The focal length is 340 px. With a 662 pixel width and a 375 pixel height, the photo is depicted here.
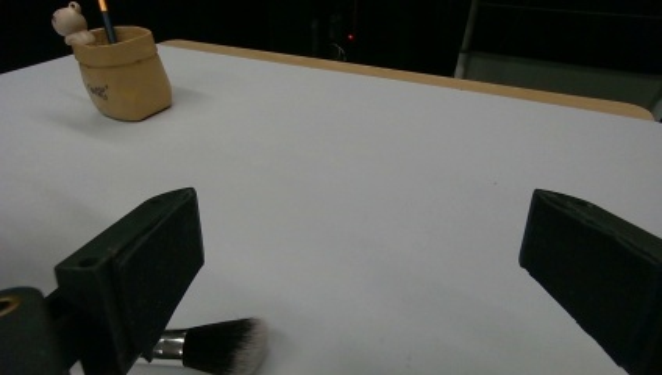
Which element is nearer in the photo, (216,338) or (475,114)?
(216,338)

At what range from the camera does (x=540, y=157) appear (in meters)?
0.277

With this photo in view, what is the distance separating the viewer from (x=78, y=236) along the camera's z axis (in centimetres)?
21.6

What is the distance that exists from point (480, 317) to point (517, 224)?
0.260ft

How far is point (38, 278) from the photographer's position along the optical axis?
0.191m

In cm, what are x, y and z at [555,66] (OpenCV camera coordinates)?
(94.1, -50.6, 141.0)

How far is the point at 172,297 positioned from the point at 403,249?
0.148 meters

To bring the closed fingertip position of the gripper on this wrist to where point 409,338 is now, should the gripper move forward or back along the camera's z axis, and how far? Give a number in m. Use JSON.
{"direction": "forward", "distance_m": 0.046}

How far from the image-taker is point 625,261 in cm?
6.4

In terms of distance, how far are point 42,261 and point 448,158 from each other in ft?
0.944

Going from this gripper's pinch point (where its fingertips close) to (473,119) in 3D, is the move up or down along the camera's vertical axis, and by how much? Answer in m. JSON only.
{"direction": "up", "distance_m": 0.073}

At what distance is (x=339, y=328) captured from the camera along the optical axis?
0.162 m

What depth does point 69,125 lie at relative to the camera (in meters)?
0.347

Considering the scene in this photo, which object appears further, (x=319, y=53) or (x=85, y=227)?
(x=319, y=53)

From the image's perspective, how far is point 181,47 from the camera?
2.010 ft

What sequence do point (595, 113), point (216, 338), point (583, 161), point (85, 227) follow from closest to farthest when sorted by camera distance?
point (216, 338)
point (85, 227)
point (583, 161)
point (595, 113)

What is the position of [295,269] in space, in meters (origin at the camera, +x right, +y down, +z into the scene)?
(-0.019, 0.046, 0.191)

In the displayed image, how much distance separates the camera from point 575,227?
0.075 metres

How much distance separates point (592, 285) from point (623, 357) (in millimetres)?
14

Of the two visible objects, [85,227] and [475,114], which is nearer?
[85,227]

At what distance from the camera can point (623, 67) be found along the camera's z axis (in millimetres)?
1298

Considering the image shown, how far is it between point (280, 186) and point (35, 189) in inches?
7.45

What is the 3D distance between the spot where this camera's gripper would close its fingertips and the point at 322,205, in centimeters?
12.3

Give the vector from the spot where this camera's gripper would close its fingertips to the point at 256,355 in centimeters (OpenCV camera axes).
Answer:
(-4.1, 6.8, 3.8)

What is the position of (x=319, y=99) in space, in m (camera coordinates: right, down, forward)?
(-0.012, -0.098, 0.380)

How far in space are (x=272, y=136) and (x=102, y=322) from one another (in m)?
0.267

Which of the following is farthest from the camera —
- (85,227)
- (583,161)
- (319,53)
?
(319,53)
